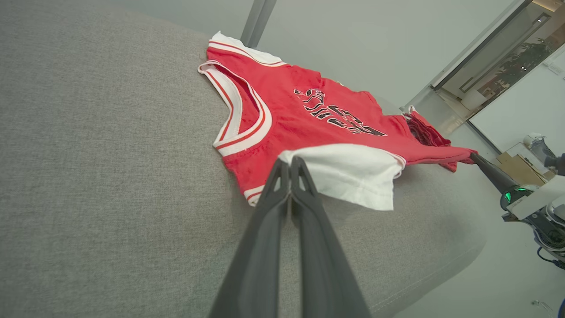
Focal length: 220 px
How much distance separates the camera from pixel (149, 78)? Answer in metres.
0.247
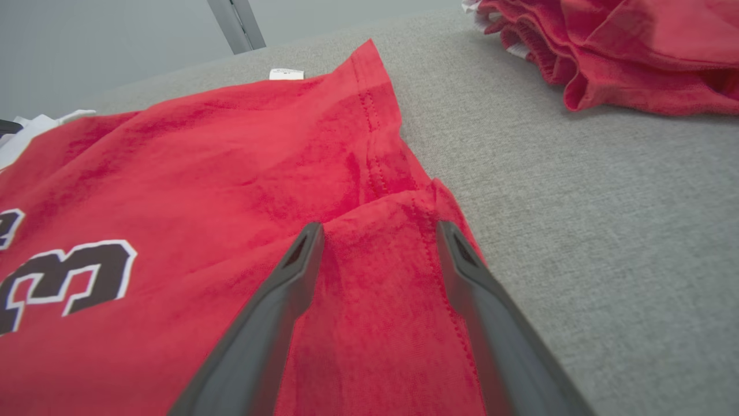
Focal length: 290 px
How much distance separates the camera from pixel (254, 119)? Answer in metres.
0.188
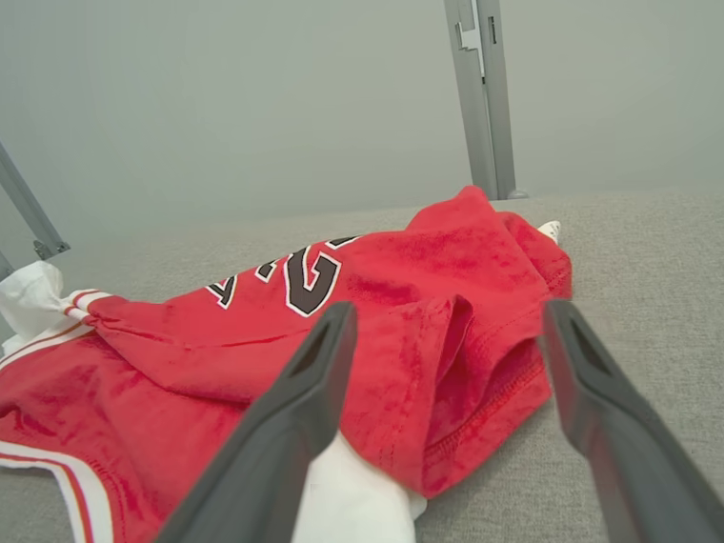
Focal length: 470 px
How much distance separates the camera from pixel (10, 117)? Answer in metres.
1.038
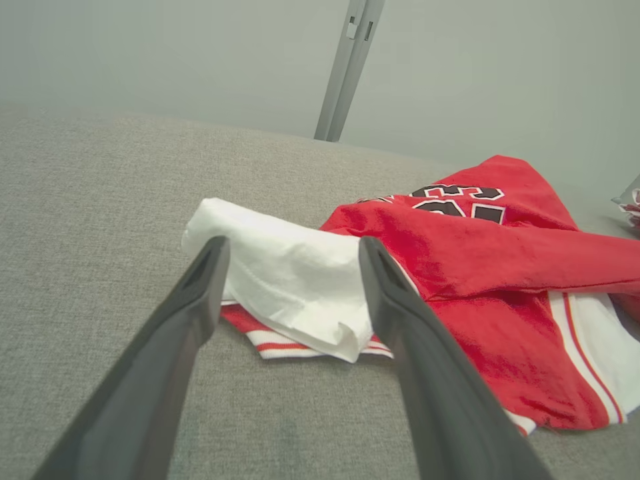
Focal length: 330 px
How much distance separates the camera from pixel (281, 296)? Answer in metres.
0.173
